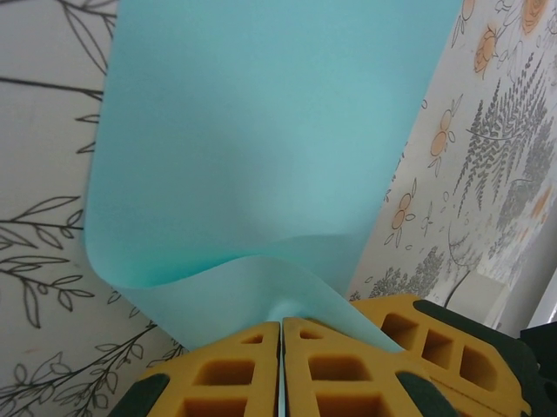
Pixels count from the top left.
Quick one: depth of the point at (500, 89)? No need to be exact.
18 cm

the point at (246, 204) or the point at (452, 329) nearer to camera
The point at (246, 204)

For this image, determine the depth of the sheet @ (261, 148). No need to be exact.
8 cm

